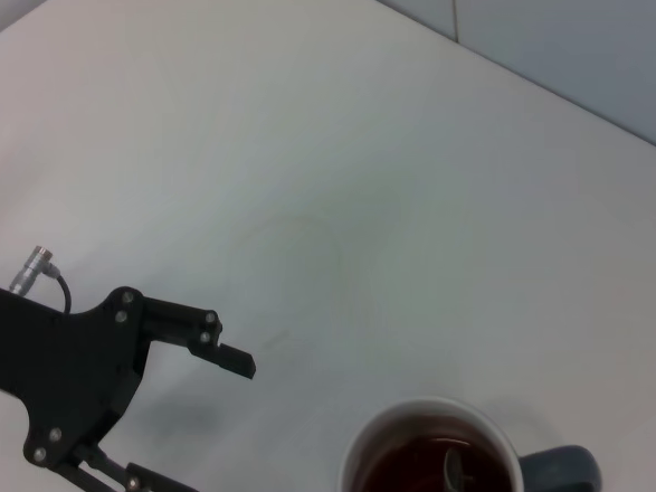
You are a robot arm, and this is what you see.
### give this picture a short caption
gripper above a pale surface

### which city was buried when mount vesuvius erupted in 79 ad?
pompeii was buried by that eruption, along with nearby herculaneum.

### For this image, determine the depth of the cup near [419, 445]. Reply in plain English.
The scene depth at the cup near [419, 445] is 13.3 inches.

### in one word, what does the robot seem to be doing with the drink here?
stirring

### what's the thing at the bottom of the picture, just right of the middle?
it's a mug with dark liquid in it.

